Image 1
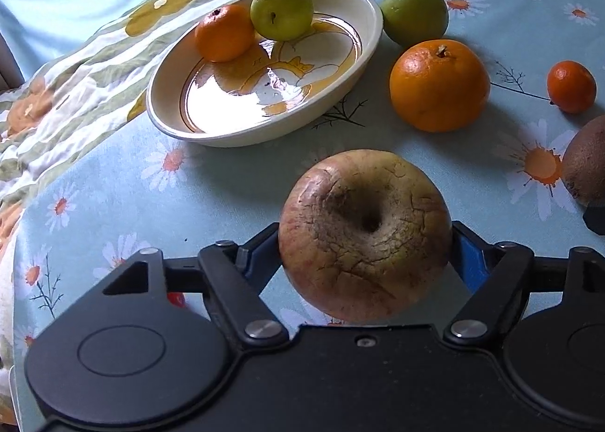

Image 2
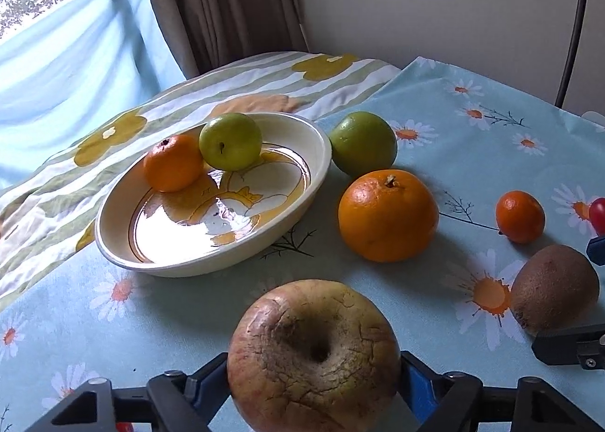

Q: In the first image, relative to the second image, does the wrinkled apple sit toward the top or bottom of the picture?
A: top
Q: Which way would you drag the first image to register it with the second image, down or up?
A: down
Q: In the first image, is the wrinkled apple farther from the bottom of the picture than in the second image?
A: yes
